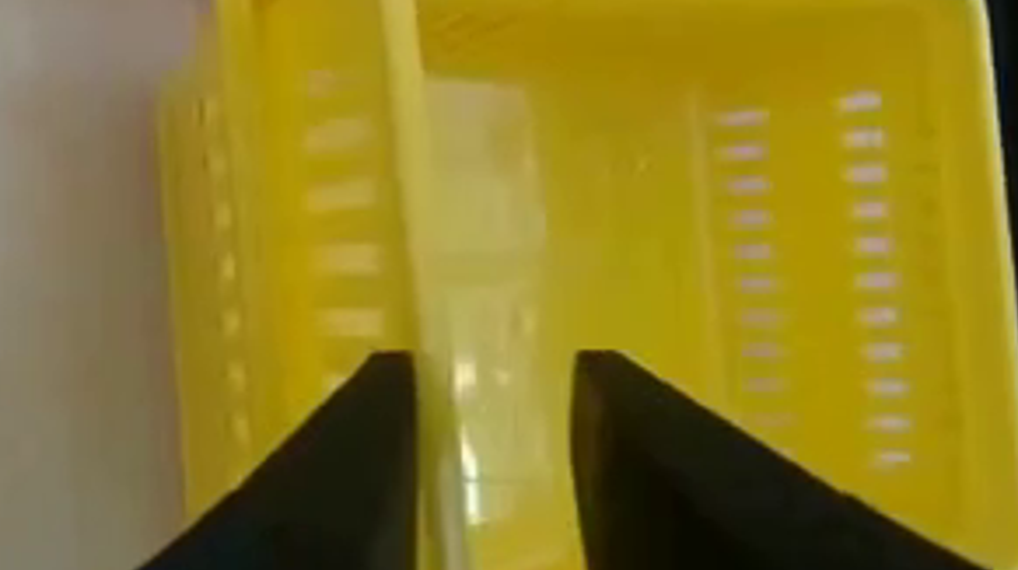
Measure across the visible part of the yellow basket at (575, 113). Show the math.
Physical span: about 14.5 cm
Edge pixels: (180, 354), (1011, 295)
Span in pixels = sqrt((1011 - 180)^2 + (354 - 295)^2) = 833 px
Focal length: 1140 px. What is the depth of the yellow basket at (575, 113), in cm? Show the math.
Depth = focal length * physical span / span in pixels = 1140 * 14.5 / 833 = 19.8 cm
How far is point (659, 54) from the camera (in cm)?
21.5
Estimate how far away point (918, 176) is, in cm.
20.7
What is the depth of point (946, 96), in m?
0.202
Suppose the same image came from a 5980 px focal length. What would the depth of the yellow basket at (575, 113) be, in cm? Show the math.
Depth = focal length * physical span / span in pixels = 5980 * 14.5 / 833 = 104.1 cm
